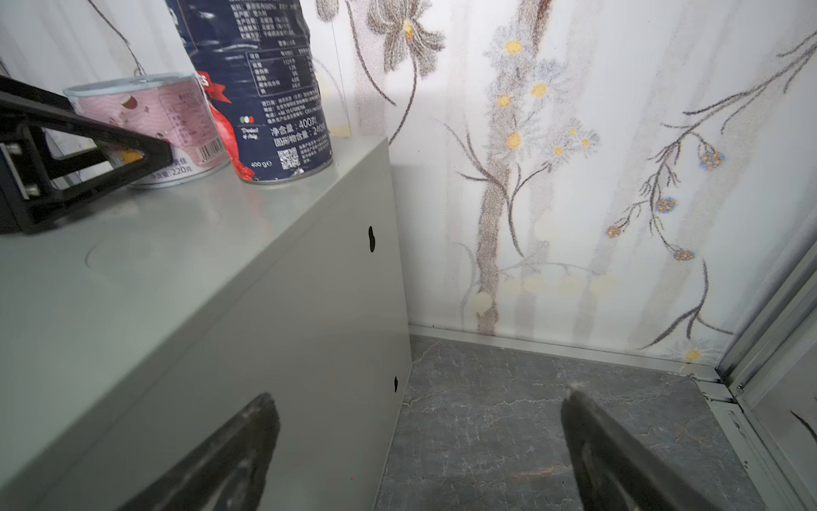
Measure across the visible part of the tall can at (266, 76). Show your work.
Real span ≈ 6.7 cm
Opposite edges: (208, 97), (311, 61)
Span in the image = √((311 − 208)² + (97 − 61)²) = 109 px
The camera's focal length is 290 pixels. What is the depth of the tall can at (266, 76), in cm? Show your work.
Distance = focal length × real span / span in the image = 290 × 6.7 / 109 = 17.8 cm
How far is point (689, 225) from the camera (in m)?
0.387
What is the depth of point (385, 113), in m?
0.400
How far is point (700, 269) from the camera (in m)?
0.413
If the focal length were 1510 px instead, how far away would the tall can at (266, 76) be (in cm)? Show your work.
Distance = focal length × real span / span in the image = 1510 × 6.7 / 109 = 92.8 cm
